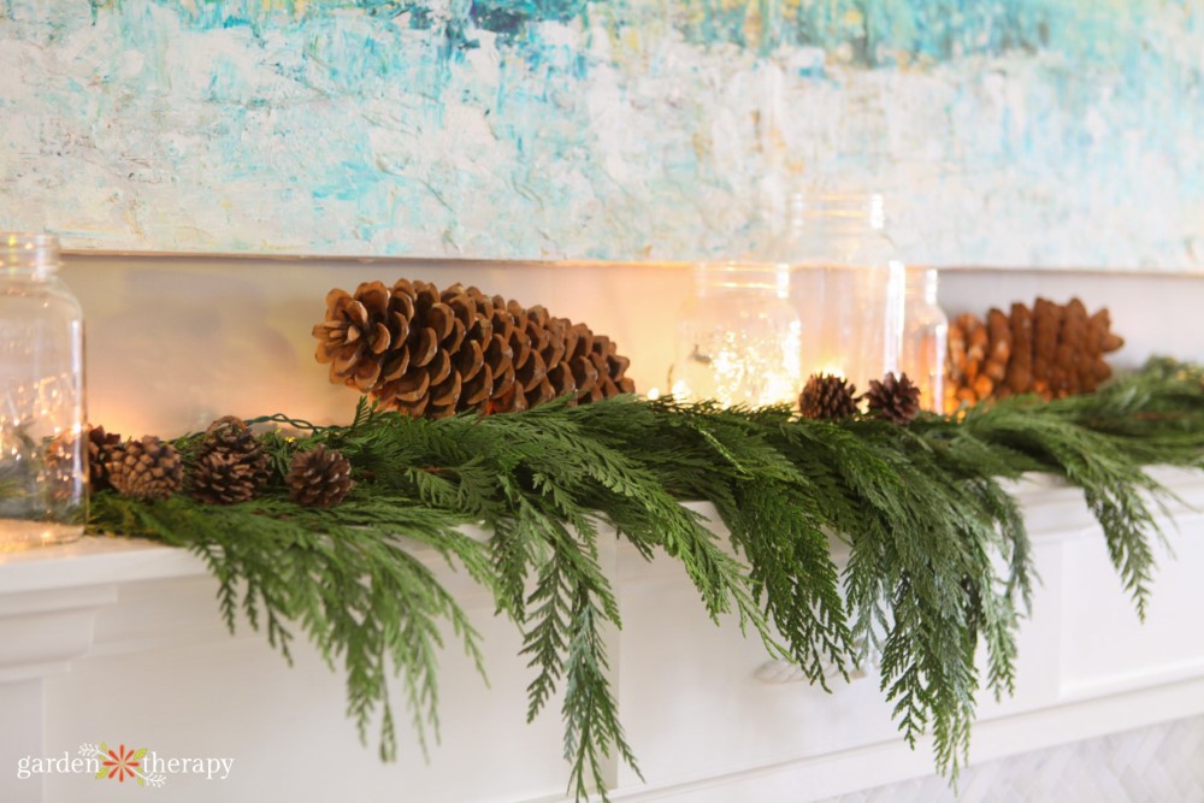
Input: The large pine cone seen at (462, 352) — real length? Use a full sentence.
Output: In real life, the large pine cone seen at (462, 352) is about 0.8 ft long.
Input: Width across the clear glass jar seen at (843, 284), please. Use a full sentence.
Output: In reality, the clear glass jar seen at (843, 284) is 0.3 ft wide.
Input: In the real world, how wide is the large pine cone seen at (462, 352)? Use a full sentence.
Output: To fit around the large pine cone seen at (462, 352), the fingers should spread 0.3 ft.
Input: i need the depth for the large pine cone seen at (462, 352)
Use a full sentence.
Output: Measured from the camera, the large pine cone seen at (462, 352) is 4.3 ft away.
